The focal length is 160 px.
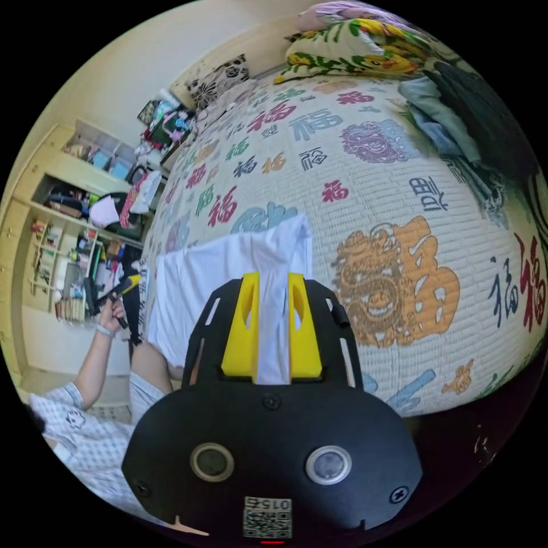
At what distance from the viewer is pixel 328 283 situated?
0.799 ft

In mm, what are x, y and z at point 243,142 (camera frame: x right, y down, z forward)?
(-108, -506, 478)

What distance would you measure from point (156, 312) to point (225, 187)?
0.53m

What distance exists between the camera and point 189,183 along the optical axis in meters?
0.64

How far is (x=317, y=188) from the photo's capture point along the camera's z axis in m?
0.28

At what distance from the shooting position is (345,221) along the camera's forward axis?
24.4 cm

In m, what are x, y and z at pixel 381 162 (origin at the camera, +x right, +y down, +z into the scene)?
(0.214, -0.224, 0.223)

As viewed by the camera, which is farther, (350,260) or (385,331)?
(350,260)

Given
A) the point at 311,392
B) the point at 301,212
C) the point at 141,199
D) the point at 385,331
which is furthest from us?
the point at 141,199

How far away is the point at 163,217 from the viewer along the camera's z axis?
73.3 centimetres

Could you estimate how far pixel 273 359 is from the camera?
0.26 m

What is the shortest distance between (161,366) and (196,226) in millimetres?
583

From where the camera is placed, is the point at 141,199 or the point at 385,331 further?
the point at 141,199

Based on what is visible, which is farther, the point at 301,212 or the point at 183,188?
the point at 183,188

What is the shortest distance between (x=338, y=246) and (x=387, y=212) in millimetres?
102

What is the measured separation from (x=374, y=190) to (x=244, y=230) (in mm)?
279

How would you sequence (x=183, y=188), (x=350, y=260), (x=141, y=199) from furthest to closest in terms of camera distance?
1. (x=141, y=199)
2. (x=183, y=188)
3. (x=350, y=260)

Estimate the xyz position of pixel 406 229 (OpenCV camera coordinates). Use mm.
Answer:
(207, -72, 190)

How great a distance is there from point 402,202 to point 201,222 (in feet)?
1.72

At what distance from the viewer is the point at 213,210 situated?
450mm

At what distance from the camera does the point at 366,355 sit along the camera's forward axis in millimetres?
189

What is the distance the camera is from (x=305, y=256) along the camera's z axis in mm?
269

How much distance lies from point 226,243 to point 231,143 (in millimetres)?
514
